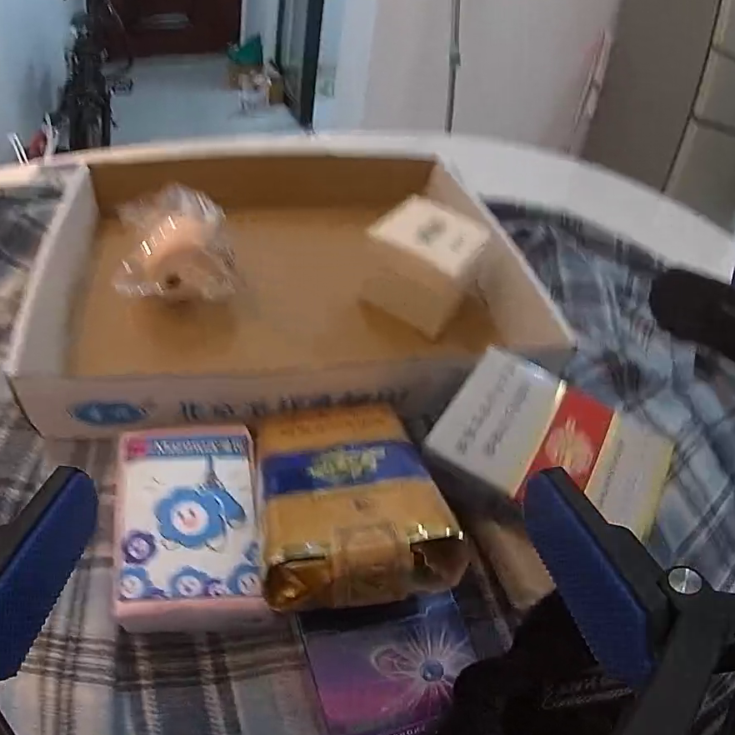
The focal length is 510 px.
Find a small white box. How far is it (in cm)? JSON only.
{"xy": [426, 260], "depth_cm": 23.9}
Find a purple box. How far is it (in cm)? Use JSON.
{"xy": [388, 693], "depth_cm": 11.6}
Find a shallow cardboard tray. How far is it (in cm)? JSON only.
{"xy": [280, 397], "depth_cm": 19.4}
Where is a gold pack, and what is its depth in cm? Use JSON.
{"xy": [351, 510], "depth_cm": 13.2}
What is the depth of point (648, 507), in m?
0.139
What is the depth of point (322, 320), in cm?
26.4
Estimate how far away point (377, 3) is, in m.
1.263
